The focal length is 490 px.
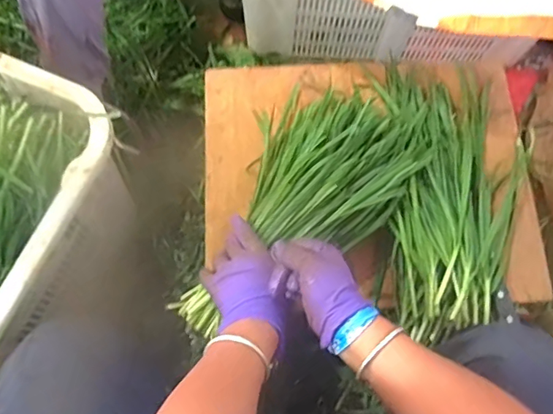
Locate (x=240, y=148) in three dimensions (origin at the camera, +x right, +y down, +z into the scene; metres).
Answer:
(-0.051, -0.084, 0.704)

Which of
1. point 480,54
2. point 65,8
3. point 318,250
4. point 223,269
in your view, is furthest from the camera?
point 480,54

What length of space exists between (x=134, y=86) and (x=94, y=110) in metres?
0.441

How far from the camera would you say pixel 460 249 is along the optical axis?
1.969ft

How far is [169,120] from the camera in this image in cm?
99.5

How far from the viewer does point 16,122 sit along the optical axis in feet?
2.000

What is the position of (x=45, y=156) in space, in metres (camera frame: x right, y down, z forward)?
(-0.289, -0.063, 0.615)

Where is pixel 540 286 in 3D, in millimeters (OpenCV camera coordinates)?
(345, 104, 644)

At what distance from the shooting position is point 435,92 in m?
0.722

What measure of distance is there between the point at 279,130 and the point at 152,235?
0.344m

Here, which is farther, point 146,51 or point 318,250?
point 146,51

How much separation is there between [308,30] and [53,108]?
1.778 ft

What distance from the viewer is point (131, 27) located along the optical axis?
3.525 feet

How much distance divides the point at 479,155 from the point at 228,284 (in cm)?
40.1

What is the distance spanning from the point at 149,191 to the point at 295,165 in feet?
1.213

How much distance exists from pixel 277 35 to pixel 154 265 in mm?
526

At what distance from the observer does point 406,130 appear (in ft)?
2.249

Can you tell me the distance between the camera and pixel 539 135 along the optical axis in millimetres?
1010

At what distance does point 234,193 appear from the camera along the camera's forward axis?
2.220 ft

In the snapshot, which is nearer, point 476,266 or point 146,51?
point 476,266

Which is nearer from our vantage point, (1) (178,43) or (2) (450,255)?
(2) (450,255)

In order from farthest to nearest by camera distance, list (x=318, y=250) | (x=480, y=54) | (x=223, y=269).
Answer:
(x=480, y=54) > (x=223, y=269) > (x=318, y=250)

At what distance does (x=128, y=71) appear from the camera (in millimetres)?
1041
